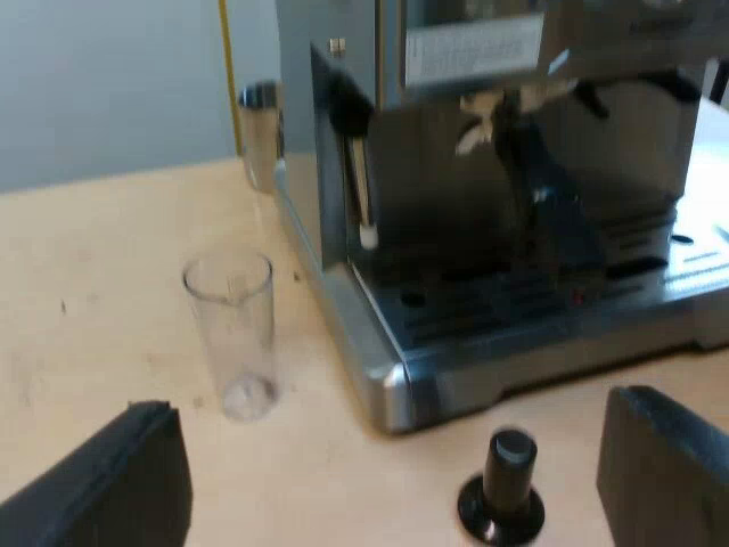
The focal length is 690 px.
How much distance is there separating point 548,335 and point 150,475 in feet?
1.235

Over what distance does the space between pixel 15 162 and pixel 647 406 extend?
1.023m

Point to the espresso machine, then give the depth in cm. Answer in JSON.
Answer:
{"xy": [501, 228], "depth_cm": 53.8}

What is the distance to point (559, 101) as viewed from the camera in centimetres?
48.9

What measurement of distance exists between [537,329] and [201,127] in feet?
2.415

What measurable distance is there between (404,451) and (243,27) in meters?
0.750

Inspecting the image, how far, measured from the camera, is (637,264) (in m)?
0.505

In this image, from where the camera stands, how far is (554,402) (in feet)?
1.550

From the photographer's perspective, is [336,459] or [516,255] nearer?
[336,459]

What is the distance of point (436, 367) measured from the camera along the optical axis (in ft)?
1.396

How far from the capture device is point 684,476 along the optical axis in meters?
0.092

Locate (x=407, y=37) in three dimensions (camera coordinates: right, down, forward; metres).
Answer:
(0.015, -0.112, 0.307)

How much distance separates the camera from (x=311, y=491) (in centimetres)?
41.7

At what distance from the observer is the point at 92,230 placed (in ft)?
2.083

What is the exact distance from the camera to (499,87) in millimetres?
340

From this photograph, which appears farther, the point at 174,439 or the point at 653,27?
the point at 653,27

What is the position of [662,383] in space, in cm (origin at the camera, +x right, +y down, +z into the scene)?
(20.2, 6.5, 48.7)
